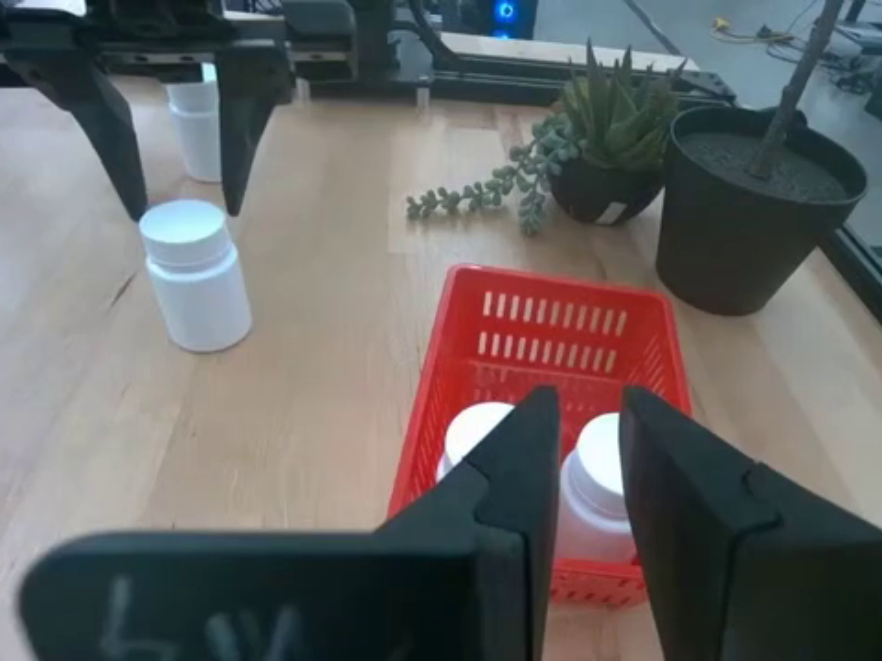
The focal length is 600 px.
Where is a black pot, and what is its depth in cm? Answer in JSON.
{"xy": [739, 235], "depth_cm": 34.4}
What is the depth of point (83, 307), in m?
0.32
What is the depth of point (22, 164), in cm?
40.5
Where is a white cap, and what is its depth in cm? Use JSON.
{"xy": [184, 223], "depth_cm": 27.9}
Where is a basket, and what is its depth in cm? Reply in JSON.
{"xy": [530, 329], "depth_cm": 31.7}
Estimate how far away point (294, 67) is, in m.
0.32
